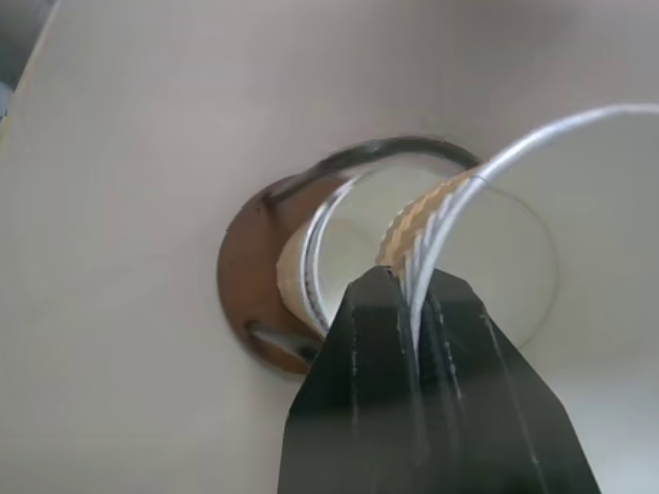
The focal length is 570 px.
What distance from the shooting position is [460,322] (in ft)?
0.238

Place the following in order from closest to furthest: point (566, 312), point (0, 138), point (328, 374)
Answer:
point (328, 374), point (566, 312), point (0, 138)

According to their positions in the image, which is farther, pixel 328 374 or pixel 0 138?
pixel 0 138

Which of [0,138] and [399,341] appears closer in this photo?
[399,341]

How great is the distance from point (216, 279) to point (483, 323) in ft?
0.736

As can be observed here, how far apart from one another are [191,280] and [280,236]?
49mm

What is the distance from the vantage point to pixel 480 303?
0.248ft

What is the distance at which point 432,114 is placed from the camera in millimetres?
324

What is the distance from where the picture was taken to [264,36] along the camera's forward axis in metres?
0.301

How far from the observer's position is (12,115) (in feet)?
0.866

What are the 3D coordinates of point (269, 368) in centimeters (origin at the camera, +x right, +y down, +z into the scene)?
(-3.0, 6.1, 28.7)

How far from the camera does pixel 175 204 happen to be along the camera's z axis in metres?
0.281

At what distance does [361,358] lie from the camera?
67 millimetres

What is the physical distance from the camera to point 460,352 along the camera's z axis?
0.224 feet

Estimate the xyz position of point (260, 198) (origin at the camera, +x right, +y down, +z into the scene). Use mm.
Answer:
(-35, -24, 290)

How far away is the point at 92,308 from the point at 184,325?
4.3 cm

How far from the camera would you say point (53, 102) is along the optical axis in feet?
0.882

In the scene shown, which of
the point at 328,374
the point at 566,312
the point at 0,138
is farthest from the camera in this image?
the point at 0,138

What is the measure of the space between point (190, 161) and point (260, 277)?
6.8 cm

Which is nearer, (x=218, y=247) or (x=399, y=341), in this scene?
(x=399, y=341)

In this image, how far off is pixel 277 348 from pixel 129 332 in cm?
7.1

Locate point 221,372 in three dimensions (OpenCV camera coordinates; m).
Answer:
(-0.053, 0.062, 0.281)

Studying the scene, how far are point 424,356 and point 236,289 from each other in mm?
219
